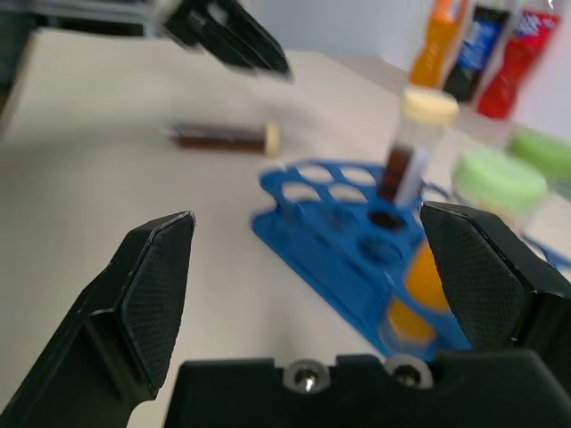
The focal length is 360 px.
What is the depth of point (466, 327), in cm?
7.9
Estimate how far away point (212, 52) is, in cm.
28.0
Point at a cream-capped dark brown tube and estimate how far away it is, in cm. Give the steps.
Location: (209, 137)
Edge pixels: (171, 139), (279, 139)
Size in pixels = 279 - 171 = 108 px
True size ~ 10.6 cm
Distance from the camera = focal length * true size / size in pixels = 360 * 10.6 / 108 = 35.3 cm
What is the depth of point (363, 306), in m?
0.20
